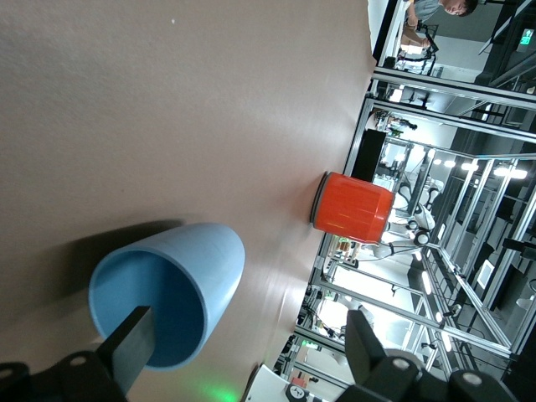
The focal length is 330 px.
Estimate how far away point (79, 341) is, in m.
0.200
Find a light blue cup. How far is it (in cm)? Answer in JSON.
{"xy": [199, 270], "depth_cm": 19.2}
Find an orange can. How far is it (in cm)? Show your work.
Location: (350, 207)
Opposite edges: (343, 236), (359, 180)
Span in the image = √((359 - 343)² + (236 - 180)²) = 58 px
Actual span ≈ 16.6 cm
Depth = focal length × actual span / span in the image = 330 × 16.6 / 58 = 94.4 cm
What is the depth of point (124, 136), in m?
0.187
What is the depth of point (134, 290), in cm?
22.2
